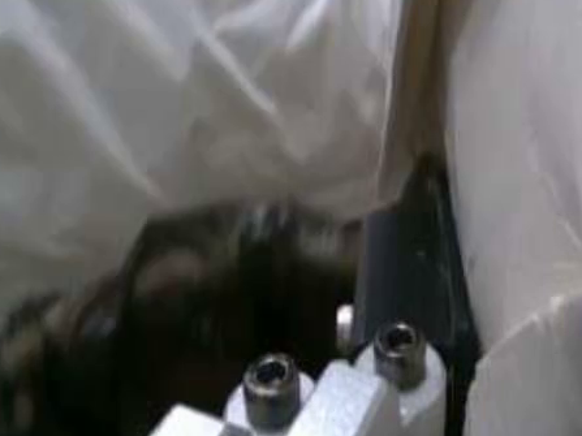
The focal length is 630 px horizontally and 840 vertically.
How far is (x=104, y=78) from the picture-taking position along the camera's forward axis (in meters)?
0.54

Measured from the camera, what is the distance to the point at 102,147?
1.796 feet

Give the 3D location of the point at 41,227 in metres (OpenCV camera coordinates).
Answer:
(-0.196, 0.005, 0.546)

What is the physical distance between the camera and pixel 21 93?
51.3 cm

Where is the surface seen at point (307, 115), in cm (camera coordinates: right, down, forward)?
(1.8, -7.5, 61.9)

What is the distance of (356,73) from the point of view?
63.1 cm

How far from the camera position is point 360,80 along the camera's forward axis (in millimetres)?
635

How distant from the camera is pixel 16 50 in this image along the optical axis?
0.51 meters

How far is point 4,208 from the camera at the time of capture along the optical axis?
529 mm

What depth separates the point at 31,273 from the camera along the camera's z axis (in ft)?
1.84

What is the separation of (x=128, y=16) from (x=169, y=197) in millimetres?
122

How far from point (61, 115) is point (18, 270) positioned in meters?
0.10

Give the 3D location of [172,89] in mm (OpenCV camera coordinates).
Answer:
(-98, -82, 558)

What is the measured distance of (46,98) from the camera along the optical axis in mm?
521

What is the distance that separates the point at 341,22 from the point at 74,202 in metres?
0.27
